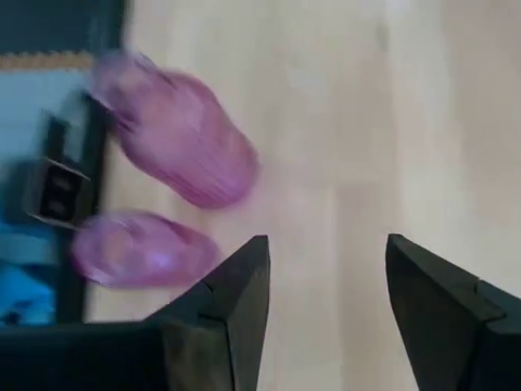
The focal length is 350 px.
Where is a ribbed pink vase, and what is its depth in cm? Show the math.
Location: (183, 141)
Endpoints: (131, 159), (214, 96)
Span in the image = √((214 − 131)² + (159 − 96)²) = 104 px
Physical span ≈ 5.7 cm
Depth = focal length × physical span ÷ span in the image = 350 × 5.7 ÷ 104 = 19.2 cm
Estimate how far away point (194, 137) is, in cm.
18.0
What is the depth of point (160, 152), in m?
0.18
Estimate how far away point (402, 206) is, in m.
0.25
